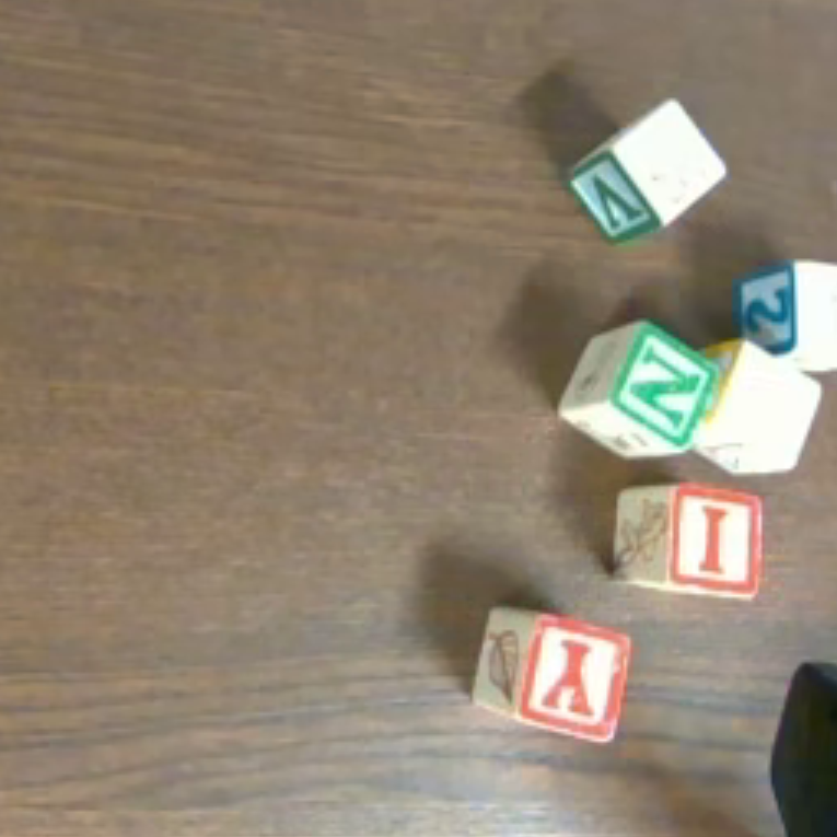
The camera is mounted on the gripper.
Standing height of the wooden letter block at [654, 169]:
32 mm
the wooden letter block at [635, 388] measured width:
40 mm
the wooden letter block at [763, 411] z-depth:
327 mm
